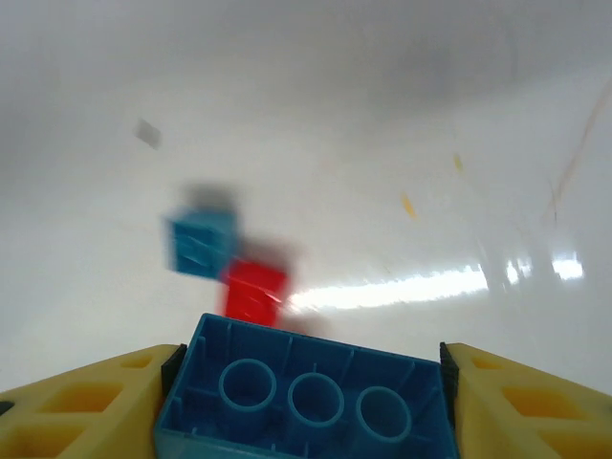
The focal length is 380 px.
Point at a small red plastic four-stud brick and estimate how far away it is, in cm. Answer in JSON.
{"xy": [255, 292], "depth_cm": 20.0}
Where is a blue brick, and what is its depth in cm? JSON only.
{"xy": [258, 391], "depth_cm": 8.5}
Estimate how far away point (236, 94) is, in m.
0.188
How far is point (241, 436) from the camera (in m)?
0.078
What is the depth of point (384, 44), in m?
0.163
